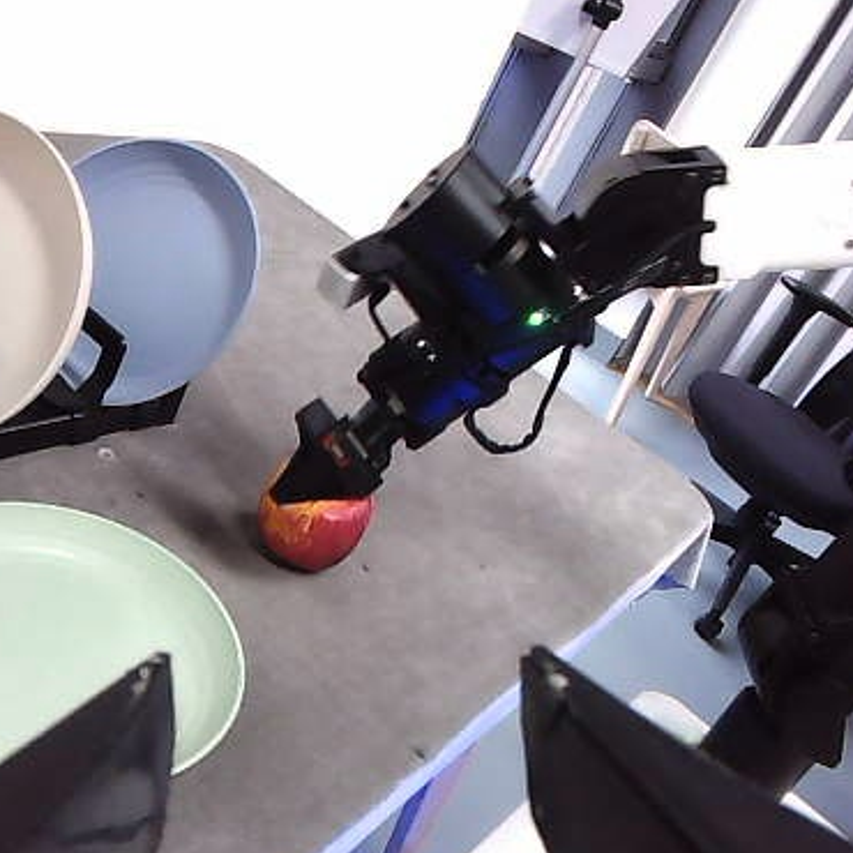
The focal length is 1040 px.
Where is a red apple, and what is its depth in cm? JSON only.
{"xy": [310, 536], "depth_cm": 67.6}
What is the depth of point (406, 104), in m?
1.660
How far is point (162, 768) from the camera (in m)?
0.122
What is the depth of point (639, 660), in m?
2.363
